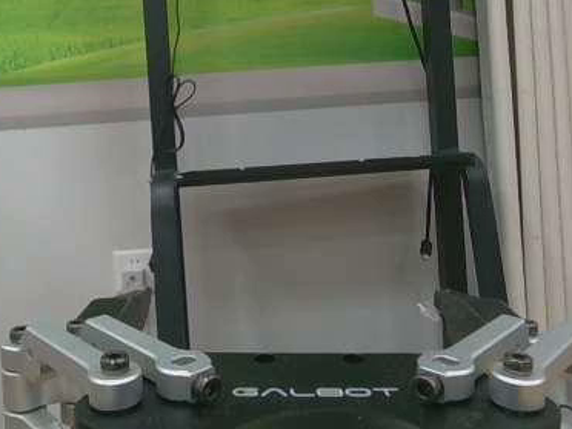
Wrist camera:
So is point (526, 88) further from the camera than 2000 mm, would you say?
No
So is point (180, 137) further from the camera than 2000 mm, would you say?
No
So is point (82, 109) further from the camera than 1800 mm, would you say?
No
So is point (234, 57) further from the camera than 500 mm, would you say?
Yes
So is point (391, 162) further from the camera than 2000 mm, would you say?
No
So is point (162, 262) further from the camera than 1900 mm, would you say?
No
